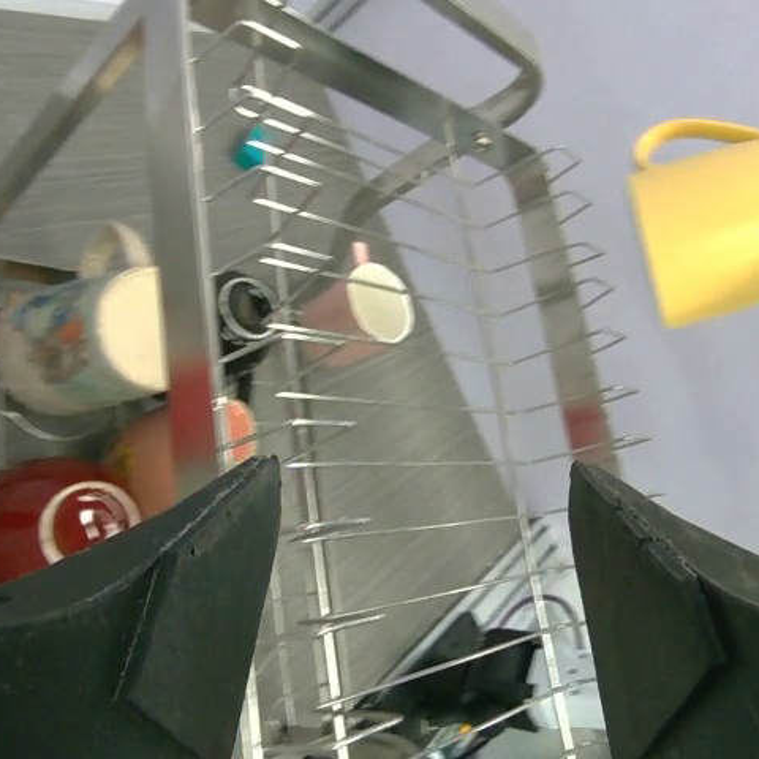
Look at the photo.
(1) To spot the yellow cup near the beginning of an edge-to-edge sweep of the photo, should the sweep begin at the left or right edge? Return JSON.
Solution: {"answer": "right"}
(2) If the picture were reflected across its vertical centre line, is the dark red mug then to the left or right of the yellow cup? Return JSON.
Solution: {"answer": "right"}
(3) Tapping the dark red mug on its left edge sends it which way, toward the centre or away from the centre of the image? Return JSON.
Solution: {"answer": "toward the centre"}
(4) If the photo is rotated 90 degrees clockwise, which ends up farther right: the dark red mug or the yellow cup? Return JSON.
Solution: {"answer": "the yellow cup"}
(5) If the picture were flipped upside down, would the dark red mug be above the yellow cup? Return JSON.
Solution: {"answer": "yes"}
